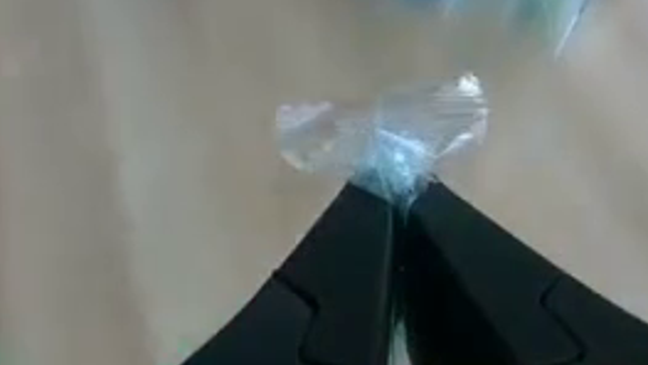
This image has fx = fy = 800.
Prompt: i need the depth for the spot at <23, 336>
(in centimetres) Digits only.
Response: 27.4

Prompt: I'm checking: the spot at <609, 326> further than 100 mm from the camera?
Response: No

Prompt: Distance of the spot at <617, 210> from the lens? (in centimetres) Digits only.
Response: 30.5

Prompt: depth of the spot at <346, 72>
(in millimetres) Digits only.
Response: 338

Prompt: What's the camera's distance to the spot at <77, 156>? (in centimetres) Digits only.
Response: 31.3

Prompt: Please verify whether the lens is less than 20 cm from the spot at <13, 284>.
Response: No

